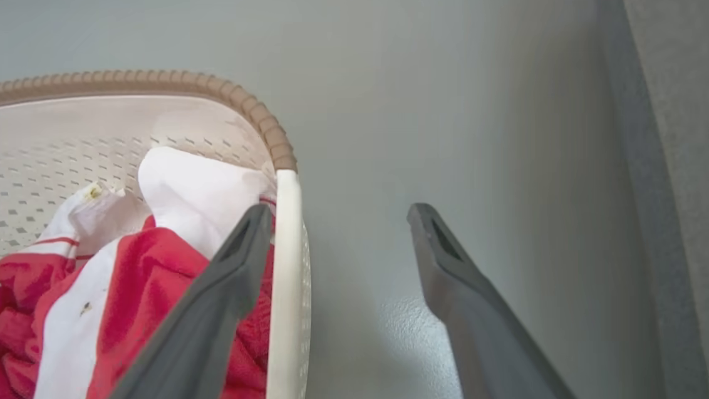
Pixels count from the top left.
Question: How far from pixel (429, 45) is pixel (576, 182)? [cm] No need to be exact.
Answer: 17 centimetres.

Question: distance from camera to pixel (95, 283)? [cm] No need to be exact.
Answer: 17 centimetres.

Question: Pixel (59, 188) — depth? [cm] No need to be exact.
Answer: 23 centimetres.

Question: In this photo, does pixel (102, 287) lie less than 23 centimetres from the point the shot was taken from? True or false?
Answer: True.

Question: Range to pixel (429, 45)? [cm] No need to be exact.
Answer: 33 centimetres.

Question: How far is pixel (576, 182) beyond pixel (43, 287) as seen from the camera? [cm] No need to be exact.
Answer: 6 centimetres.

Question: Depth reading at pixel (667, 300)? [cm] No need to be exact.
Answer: 19 centimetres.

